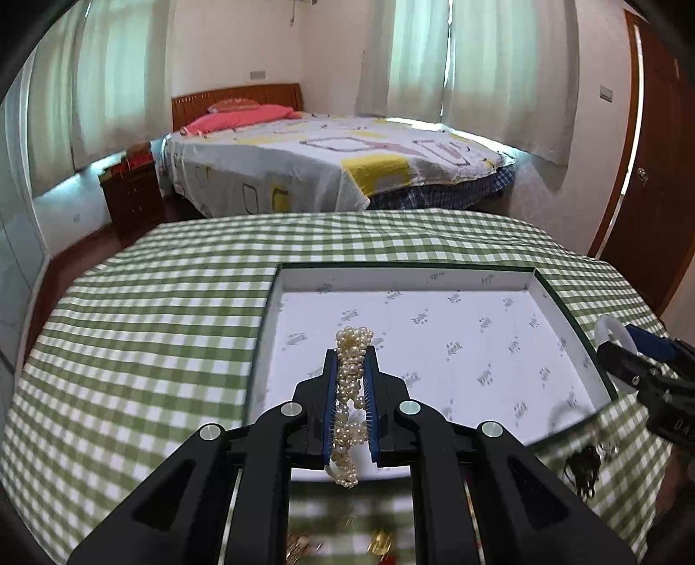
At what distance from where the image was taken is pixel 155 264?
333mm

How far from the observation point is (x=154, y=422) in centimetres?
16.1

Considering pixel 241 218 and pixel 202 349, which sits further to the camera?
pixel 241 218

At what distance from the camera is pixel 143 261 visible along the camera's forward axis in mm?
339

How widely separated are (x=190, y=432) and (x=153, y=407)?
4.8 centimetres

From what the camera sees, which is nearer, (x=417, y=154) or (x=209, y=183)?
(x=417, y=154)

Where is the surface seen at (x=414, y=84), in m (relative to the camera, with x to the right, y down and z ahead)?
(0.442, -1.453, 1.426)

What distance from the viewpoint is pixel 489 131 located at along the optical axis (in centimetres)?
128.2

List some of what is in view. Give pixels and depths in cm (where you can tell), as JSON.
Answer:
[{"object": "green checked tablecloth", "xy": [152, 330], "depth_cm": 23.7}, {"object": "shallow white box", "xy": [434, 278], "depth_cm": 30.0}, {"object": "bed", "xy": [329, 165], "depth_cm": 52.4}, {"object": "bangle", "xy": [613, 334]}, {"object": "pearl strand", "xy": [352, 391]}]

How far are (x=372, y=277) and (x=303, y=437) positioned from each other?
0.236m

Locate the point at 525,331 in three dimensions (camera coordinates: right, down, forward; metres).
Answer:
(0.202, 0.047, 0.259)

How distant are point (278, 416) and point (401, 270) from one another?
9.52 inches

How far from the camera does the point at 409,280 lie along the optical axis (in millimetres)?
298

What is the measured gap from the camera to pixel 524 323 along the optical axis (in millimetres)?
268

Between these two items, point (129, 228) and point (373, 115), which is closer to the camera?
point (129, 228)

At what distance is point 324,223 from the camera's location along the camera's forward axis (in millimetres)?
445

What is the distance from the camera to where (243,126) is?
5.099 ft

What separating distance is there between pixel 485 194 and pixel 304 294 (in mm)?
1305
